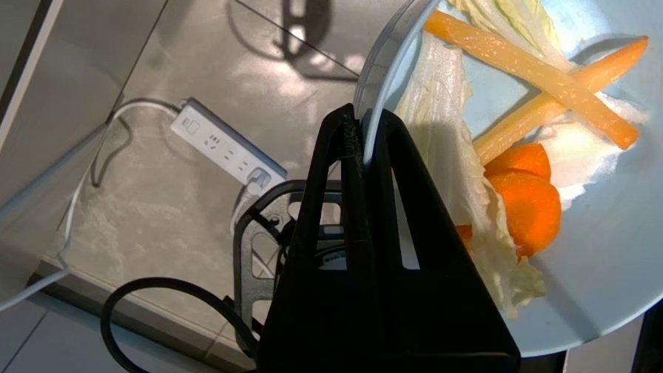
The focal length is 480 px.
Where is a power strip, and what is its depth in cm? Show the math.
Position in the image: (199, 126)
Opposite edges: (217, 164), (240, 134)
Span in pixels = √((240 − 217)² + (164 − 134)²) = 38 px
True span ≈ 6.2 cm
Distance from the camera = focal length × true span / span in pixels = 480 × 6.2 / 38 = 78.3 cm
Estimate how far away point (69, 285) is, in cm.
94.6
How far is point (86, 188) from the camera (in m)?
0.86
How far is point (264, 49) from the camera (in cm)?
77.2
